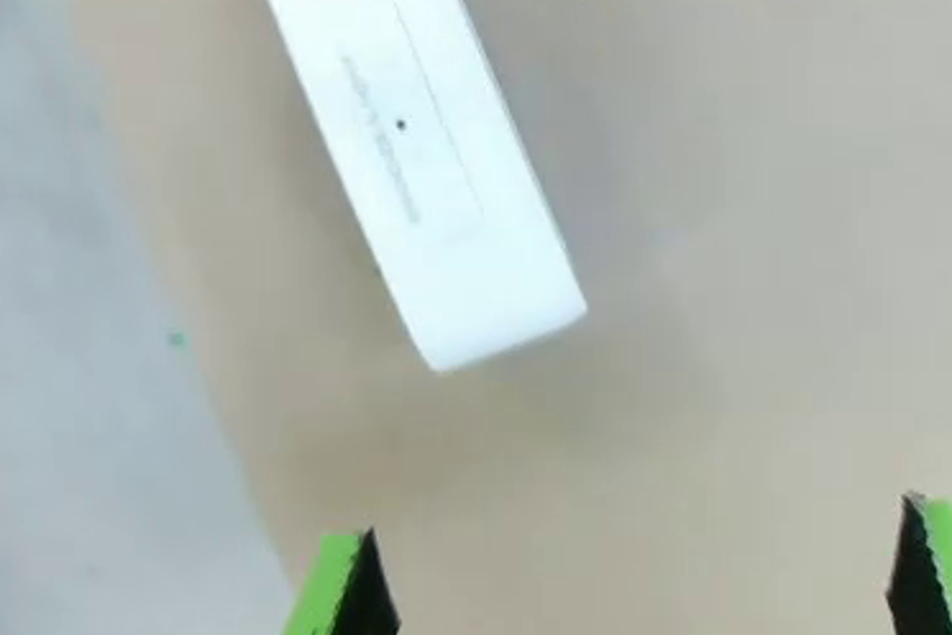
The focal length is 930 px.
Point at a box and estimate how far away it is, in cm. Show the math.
Pixel: (418, 124)
Edge pixels: (333, 160), (501, 90)
Size in the image = √((501 − 333)² + (160 − 90)²) = 182 px
Actual size ≈ 4.9 cm
Distance from the camera = focal length × actual size / size in the image = 930 × 4.9 / 182 = 25.0 cm
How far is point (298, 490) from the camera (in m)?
0.325
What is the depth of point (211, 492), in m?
1.214
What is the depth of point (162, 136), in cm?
30.7
